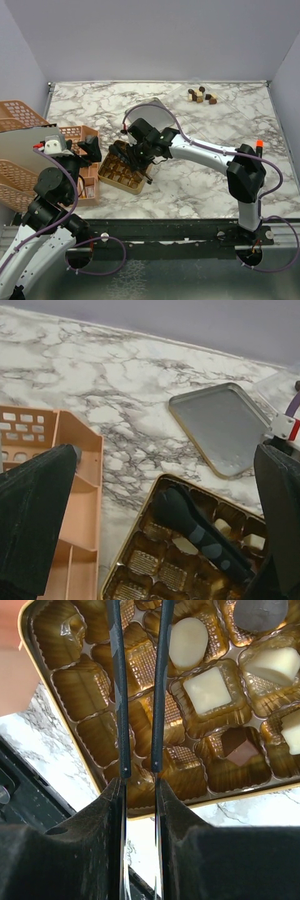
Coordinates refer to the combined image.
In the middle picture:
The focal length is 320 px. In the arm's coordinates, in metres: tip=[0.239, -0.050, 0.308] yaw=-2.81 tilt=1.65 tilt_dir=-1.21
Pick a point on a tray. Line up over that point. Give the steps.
Tray: pixel (131, 563)
Where the gripper would land: (103, 594)
Gap right in the picture ≈ 0.032 m
Gap up in the picture ≈ 0.049 m
Picture right, in the arm's axes = (cos(yaw), sin(yaw)) = (cos(-2.81), sin(-2.81)) = (-0.946, -0.326)
Picture up, in the arm's axes = (-sin(yaw), cos(yaw)) = (0.326, -0.946)
Move = gap right · picture right + gap up · picture up = 0.032 · (-0.946, -0.326) + 0.049 · (0.326, -0.946) = (-0.014, -0.057) m
Goal = tip + move = (0.239, -0.050) + (-0.014, -0.057) = (0.225, -0.107) m
Length of the move = √((-0.014)² + (-0.057)²) = 0.059 m
Lined up before moving (within 0.02 m)? 0.059 ≥ 0.02, so no
